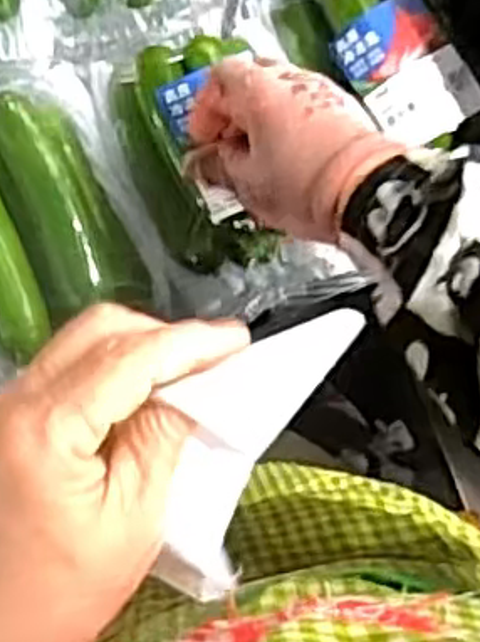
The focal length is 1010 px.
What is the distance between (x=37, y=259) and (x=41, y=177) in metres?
0.045

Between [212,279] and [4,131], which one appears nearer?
[4,131]

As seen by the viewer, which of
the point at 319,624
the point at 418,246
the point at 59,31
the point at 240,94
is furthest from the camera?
the point at 59,31

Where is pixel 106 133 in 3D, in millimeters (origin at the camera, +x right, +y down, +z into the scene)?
(-77, -108, 573)

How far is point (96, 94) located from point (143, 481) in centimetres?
31.7

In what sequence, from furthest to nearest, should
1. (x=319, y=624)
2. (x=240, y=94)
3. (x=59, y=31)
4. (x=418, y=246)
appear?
1. (x=59, y=31)
2. (x=240, y=94)
3. (x=418, y=246)
4. (x=319, y=624)

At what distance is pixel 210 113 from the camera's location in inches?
20.90

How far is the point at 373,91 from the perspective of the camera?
568 millimetres

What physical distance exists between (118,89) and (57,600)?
14.04 inches

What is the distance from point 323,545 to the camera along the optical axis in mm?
555

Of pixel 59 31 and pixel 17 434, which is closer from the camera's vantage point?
pixel 17 434

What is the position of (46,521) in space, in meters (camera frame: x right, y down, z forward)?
(-0.060, 0.061, 0.308)

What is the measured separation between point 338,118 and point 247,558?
0.237 meters

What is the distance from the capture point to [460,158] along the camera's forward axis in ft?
1.376

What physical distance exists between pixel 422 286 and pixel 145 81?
8.85 inches

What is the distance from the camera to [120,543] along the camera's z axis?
323 mm

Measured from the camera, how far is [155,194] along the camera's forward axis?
583 mm

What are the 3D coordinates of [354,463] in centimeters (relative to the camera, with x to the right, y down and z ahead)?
(14.1, 17.6, 128.5)

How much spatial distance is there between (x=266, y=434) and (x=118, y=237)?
242mm

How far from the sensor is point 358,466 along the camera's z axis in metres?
1.284

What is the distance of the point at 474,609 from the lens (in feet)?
1.178

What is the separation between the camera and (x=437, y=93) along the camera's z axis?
1.845 feet
